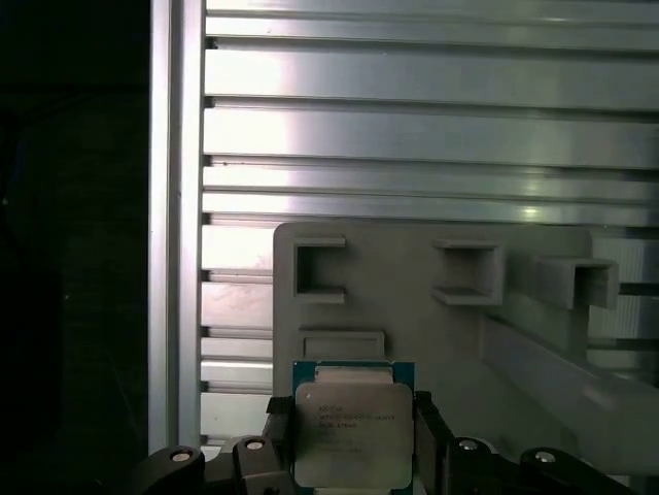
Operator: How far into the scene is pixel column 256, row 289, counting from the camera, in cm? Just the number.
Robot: 28.8
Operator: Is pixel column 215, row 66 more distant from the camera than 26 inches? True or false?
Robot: False
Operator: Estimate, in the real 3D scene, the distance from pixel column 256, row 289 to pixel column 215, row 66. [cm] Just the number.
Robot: 15.6
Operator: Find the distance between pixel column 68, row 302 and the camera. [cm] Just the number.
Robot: 113.5
